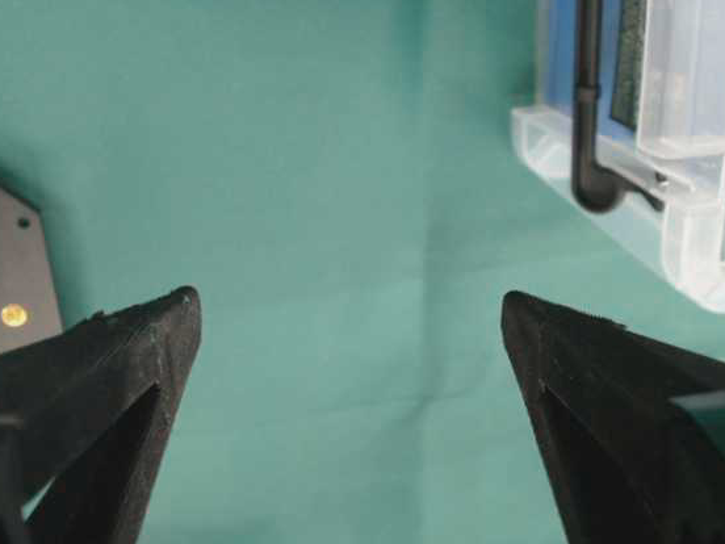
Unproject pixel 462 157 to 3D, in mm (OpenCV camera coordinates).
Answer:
(51, -58, 423)

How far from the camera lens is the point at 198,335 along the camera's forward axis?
0.547ft

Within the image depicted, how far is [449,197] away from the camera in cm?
43.1

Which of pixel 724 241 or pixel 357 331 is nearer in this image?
pixel 724 241

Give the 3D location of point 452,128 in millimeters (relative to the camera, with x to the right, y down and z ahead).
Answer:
(45, -71, 415)

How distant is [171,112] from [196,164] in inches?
1.07

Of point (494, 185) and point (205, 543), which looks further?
point (205, 543)

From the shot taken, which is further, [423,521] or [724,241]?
[423,521]

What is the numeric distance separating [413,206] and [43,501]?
31.6 centimetres

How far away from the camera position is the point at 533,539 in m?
0.543

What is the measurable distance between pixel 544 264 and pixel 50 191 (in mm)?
258

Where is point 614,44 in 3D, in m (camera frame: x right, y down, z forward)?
(0.097, -0.088, 0.324)

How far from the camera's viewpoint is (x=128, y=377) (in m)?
0.126

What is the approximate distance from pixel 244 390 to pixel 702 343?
275 millimetres

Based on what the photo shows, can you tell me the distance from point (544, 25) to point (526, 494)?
0.286 metres

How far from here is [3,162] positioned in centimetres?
37.3

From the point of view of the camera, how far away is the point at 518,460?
513 millimetres

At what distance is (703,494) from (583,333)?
44 mm

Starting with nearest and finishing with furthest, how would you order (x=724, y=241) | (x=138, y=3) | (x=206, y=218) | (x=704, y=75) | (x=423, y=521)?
(x=704, y=75)
(x=724, y=241)
(x=138, y=3)
(x=206, y=218)
(x=423, y=521)

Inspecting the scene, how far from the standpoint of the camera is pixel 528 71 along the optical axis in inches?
16.23

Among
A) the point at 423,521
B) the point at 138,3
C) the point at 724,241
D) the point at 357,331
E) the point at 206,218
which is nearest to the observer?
the point at 724,241

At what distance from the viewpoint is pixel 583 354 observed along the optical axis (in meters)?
0.122

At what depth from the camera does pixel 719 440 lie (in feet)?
0.301
